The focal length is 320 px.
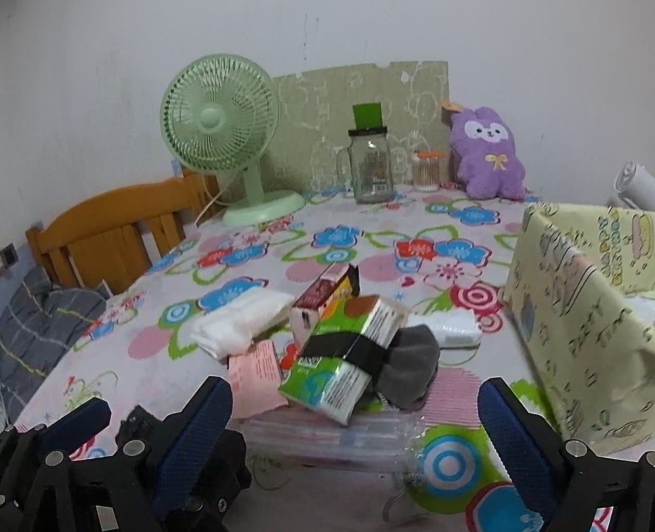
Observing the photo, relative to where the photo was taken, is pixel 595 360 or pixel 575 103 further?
pixel 575 103

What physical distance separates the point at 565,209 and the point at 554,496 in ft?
0.714

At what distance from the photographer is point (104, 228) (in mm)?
815

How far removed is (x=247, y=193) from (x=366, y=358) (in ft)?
1.756

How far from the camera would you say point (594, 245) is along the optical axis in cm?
19.3

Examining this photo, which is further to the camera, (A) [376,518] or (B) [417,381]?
(B) [417,381]

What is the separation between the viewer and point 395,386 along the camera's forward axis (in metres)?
0.173

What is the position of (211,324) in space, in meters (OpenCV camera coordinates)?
(-0.098, 0.047, 0.253)

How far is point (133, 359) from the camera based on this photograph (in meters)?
0.273

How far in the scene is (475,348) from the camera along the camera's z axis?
21.9 cm

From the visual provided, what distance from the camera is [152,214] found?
77.4cm

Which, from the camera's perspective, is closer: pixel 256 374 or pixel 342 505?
pixel 342 505

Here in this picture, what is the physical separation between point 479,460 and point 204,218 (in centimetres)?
76.1

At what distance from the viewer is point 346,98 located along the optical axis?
2.067ft

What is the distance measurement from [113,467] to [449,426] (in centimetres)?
17.5

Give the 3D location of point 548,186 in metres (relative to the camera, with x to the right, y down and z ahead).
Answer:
(0.532, -0.209, 0.629)

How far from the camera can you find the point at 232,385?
0.207m

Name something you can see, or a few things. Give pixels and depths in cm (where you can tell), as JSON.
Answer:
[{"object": "purple plush toy", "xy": [487, 154], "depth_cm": 51.7}, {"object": "green tissue pack", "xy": [342, 352], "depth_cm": 16.5}, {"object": "cotton swab jar", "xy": [427, 170], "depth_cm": 59.5}, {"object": "small carton", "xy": [324, 300], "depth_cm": 22.4}, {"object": "yellow patterned box", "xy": [632, 321]}, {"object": "green lid", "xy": [367, 116], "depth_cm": 52.6}]
